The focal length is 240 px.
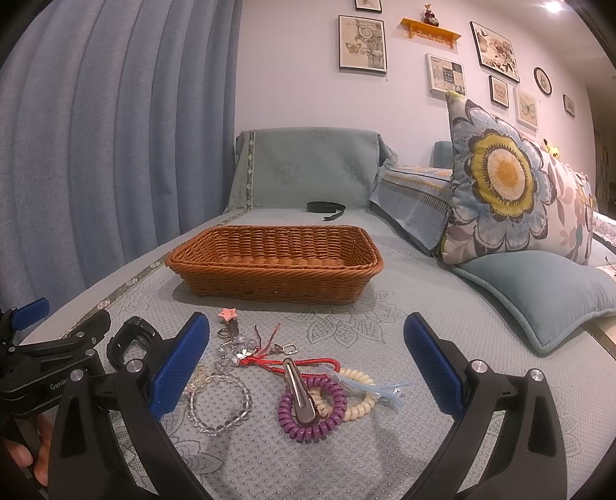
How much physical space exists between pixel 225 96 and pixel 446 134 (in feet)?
4.573

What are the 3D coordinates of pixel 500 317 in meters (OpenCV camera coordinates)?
(0.298, 0.105, 0.273)

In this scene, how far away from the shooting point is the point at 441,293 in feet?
1.128

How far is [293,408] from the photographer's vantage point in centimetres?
15.4

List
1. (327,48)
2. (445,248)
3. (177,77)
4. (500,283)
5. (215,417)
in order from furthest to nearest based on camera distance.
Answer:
(327,48) > (177,77) > (445,248) > (500,283) > (215,417)

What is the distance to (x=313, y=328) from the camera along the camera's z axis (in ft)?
0.858

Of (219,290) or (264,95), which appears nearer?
(219,290)

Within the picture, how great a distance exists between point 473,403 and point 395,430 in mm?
127

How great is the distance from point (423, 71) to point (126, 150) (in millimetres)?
1678

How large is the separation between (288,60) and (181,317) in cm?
155.1

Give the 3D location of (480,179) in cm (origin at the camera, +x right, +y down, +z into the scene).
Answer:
(33.2, -13.7, 36.1)

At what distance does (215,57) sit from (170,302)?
1.262 m

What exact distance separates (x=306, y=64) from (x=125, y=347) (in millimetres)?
1600

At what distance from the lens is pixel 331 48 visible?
1.114 m

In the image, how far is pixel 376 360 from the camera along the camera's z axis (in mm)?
209

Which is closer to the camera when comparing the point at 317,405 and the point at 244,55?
the point at 317,405

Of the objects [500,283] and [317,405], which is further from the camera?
[500,283]

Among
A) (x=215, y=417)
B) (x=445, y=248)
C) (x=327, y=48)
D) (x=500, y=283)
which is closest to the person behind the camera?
(x=215, y=417)

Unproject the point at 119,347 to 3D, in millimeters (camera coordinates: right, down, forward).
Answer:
(-200, 103, 181)

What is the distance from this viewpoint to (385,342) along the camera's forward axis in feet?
0.768

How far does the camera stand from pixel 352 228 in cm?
42.5

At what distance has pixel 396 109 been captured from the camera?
122.8 cm

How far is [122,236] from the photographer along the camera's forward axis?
1.888 feet
